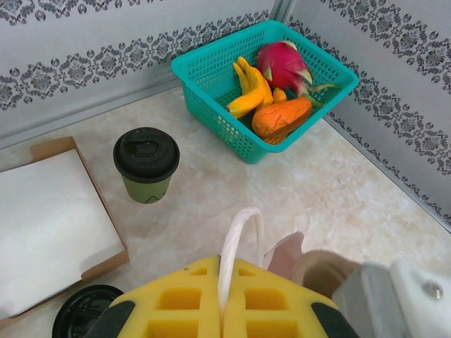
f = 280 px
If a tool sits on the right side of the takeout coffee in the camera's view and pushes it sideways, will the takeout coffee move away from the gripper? Yes
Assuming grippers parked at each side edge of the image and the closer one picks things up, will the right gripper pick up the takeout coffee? No
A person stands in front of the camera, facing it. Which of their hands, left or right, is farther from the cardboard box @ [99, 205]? Left
